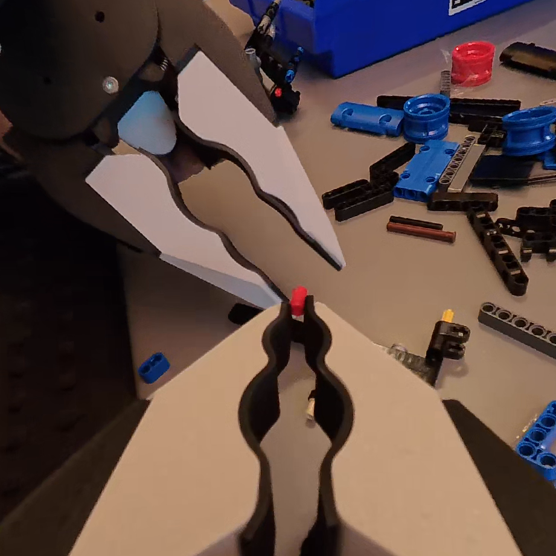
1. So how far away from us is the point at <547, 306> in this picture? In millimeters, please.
The depth is 227 mm.
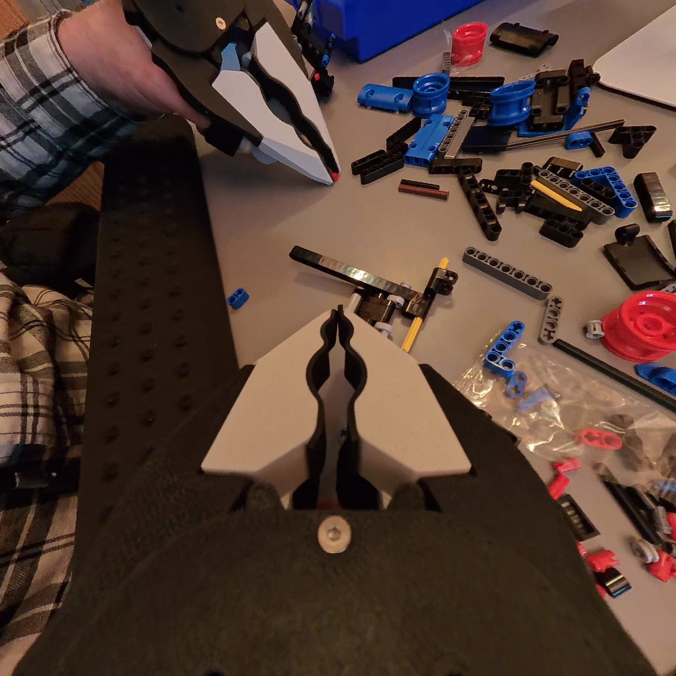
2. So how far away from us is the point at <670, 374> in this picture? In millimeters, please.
The depth is 135 mm.
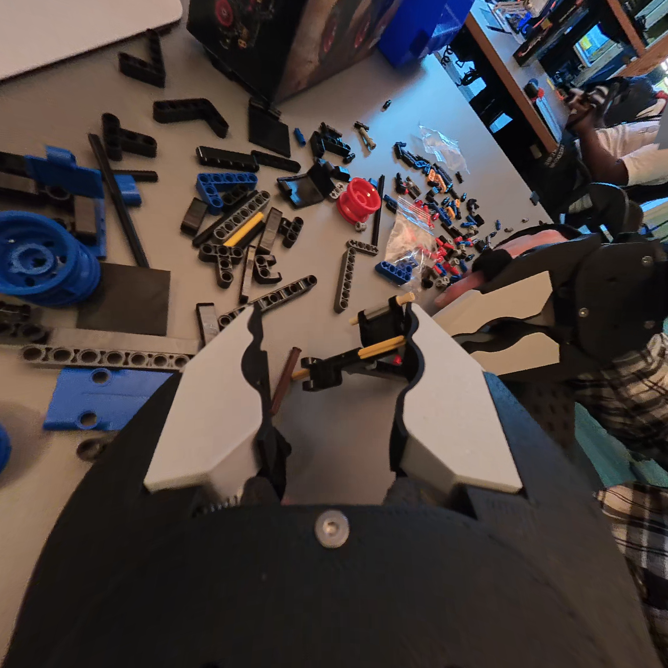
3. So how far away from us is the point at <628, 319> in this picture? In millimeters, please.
The depth is 174 mm.
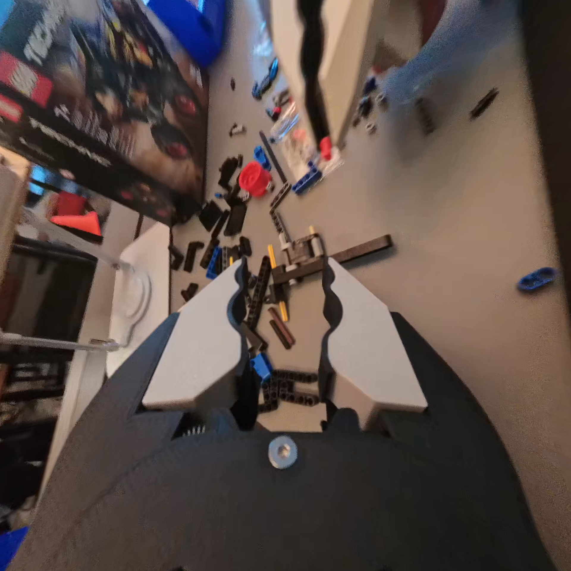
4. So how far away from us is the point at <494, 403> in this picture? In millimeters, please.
The depth is 127 mm.
